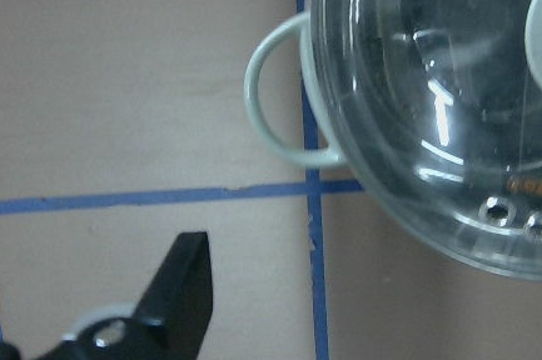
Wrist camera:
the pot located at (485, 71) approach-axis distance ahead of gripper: 209 mm
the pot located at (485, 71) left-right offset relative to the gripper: right 70 mm
